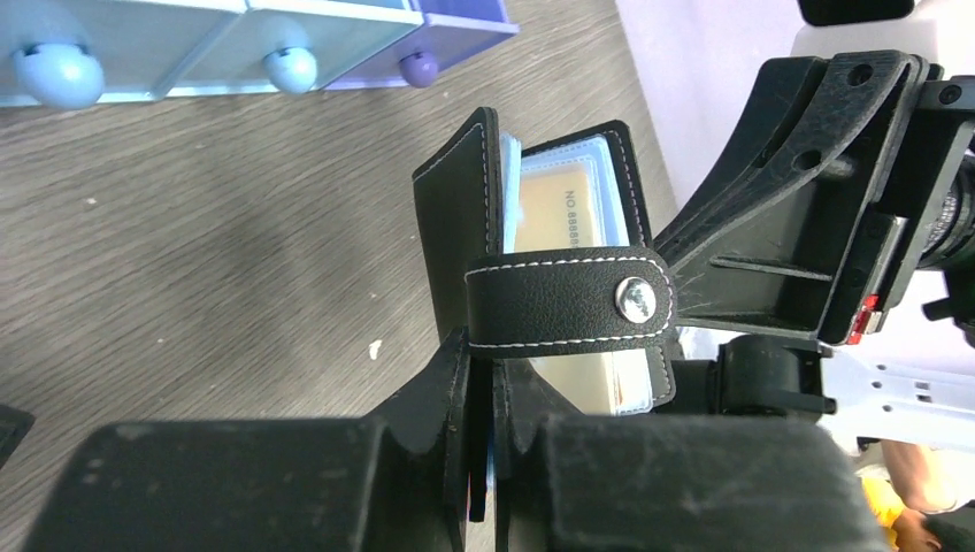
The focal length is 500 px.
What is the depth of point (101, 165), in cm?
17.2
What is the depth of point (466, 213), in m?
0.139
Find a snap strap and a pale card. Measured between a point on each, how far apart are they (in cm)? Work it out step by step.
Snap strap: pixel (563, 301), depth ≈ 10.0 cm
Pale card: pixel (563, 207), depth ≈ 16.7 cm
Difference in the image plane ≈ 3.0 cm
Depth difference = 16.7 - 10.0 = 6.7 cm
Total distance = √(difference in the image plane² + depth difference²) = √(3.0² + 6.7²) = 7.3 cm
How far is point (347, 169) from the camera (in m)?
0.254
